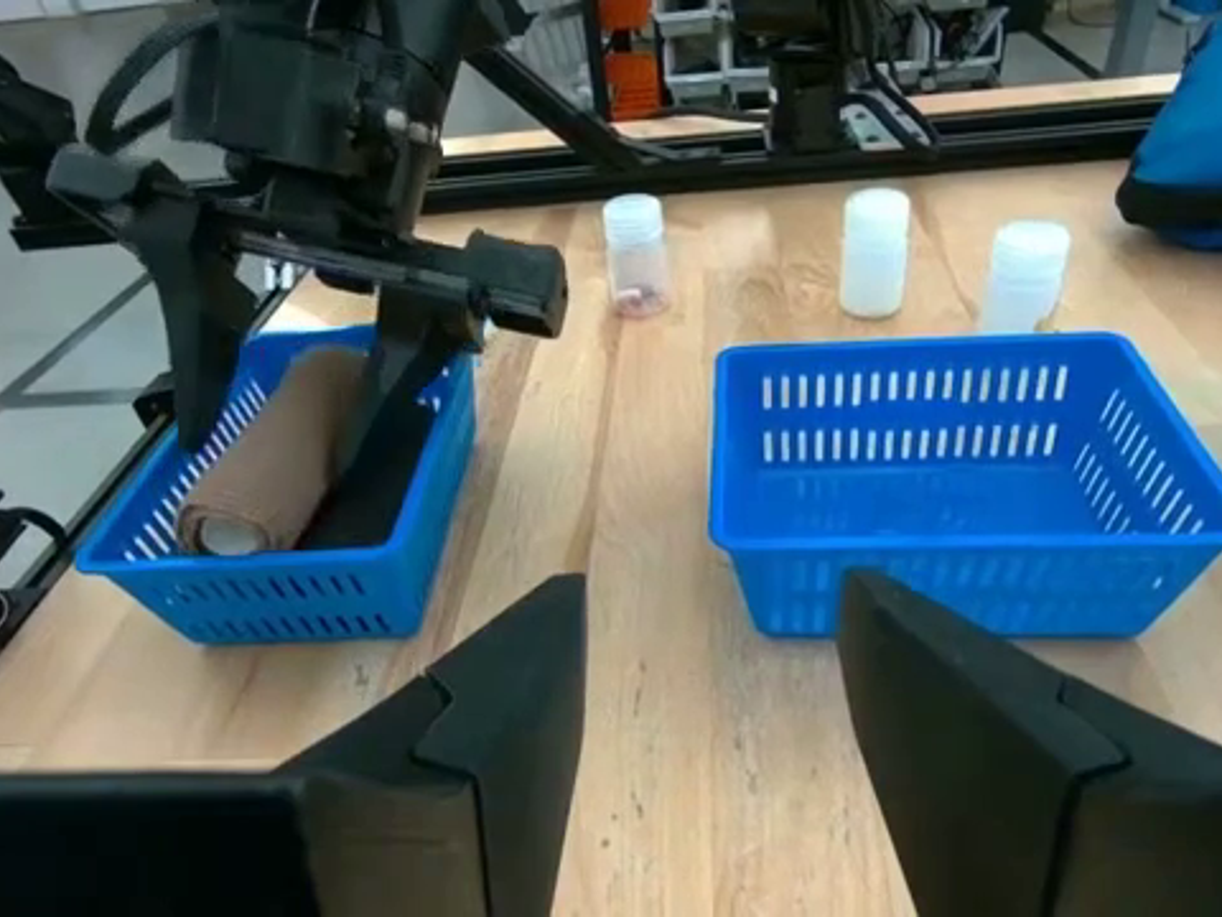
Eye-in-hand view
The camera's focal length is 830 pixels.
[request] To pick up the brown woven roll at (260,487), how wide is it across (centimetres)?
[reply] about 3.4 cm
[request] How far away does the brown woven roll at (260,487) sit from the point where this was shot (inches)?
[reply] about 10.7 in
